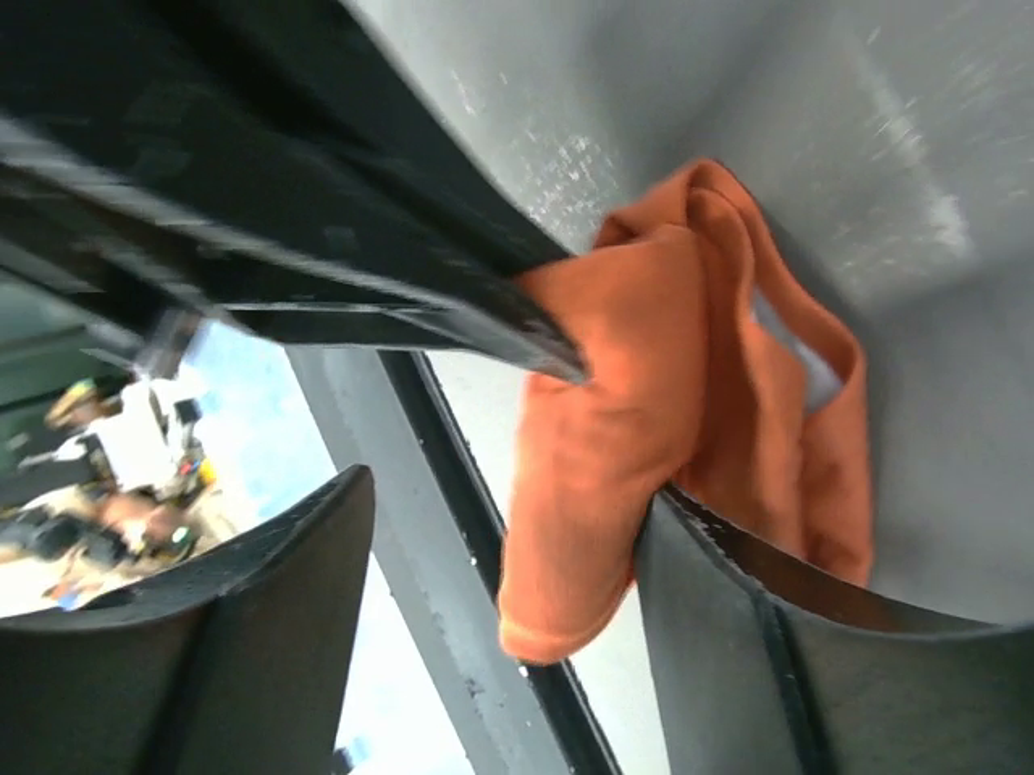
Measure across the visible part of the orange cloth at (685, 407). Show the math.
Actual span ≈ 6.8 cm
Endpoints: (523, 417), (865, 398)
Apparent span = sqrt((865 - 523)^2 + (417 - 398)^2) = 343 px
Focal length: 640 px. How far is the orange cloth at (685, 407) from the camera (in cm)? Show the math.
Depth = focal length * actual span / apparent span = 640 * 6.8 / 343 = 12.7 cm
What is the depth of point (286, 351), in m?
0.381
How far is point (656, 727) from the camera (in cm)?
21.4
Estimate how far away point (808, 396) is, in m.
0.122
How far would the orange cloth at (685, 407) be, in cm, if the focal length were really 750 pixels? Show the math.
Depth = focal length * actual span / apparent span = 750 * 6.8 / 343 = 14.9 cm
